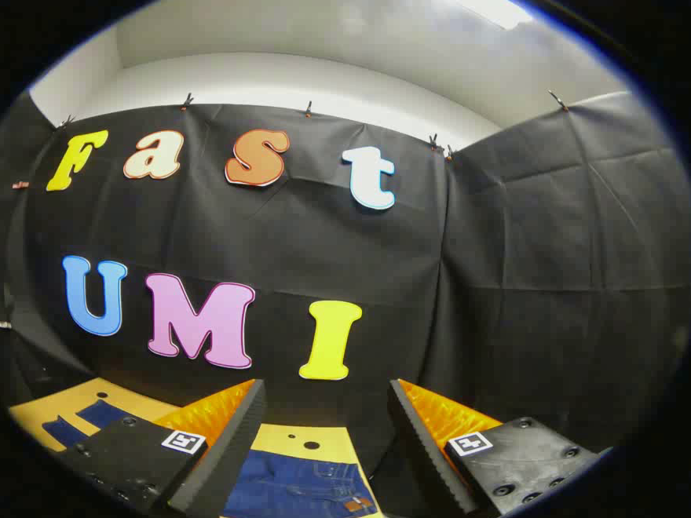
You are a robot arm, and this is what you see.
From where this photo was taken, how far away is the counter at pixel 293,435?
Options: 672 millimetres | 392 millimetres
672 millimetres
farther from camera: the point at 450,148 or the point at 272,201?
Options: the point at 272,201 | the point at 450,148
the point at 450,148
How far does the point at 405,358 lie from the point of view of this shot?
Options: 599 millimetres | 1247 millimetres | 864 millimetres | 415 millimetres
864 millimetres
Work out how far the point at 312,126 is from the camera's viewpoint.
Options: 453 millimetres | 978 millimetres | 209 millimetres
978 millimetres
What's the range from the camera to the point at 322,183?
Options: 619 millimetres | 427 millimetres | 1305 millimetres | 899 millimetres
899 millimetres
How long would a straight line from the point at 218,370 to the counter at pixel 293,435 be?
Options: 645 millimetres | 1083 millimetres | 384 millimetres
384 millimetres
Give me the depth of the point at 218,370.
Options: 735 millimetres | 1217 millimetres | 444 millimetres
735 millimetres
